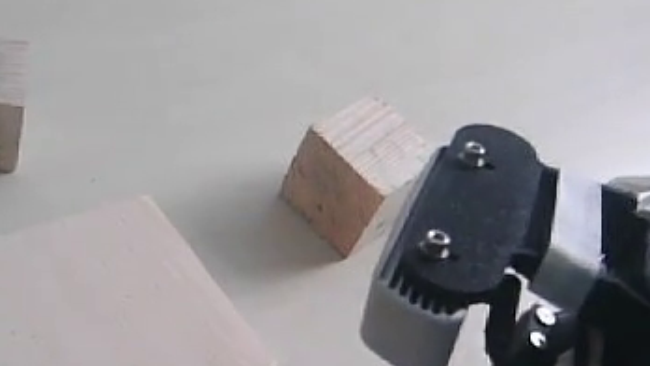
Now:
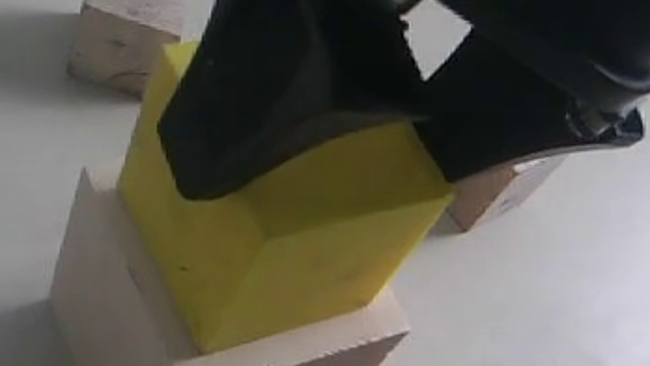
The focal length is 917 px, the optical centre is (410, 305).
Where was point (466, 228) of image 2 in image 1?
[344, 254]
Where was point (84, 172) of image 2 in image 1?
out of view
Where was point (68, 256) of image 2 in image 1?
out of view
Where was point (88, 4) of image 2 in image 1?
out of view
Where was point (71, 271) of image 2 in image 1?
out of view
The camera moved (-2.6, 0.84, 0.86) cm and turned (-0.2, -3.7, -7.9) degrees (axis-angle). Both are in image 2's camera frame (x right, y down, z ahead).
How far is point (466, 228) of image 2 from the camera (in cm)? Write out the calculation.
In image 1: (344, 254)
Lens distortion: small
With the camera's turn undone = (344, 254) rotated by (0.2, 3.7, 7.9) degrees = (411, 246)
Parallax in x = 411 - 466 = -55 px
Pixels from centre = 411 - 410 = 1 px
Depth = (focal length * move right - pixels from centre * move ahead) / parallax = (917 * (-2.6) - 1 * 0.86) / (-55) = (-2384.2 - 0.86) / (-55) = -2385.06 / (-55) = 43.4 cm
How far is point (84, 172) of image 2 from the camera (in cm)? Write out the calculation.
In image 1: out of view, so can't triangulate
Depth by eye ~ 27.0 cm
